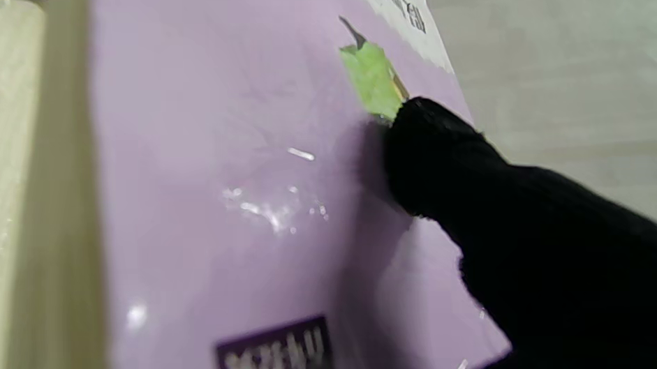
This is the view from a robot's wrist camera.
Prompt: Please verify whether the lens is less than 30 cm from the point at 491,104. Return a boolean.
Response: False

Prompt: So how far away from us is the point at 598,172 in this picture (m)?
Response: I'd say 0.482 m.

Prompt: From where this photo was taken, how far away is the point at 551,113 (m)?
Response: The depth is 0.522 m.

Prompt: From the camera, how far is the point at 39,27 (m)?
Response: Around 0.244 m.

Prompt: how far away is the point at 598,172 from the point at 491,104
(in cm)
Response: Around 16.8 cm, point to point.

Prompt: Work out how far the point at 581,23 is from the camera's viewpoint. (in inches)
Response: Roughly 21.7 in.

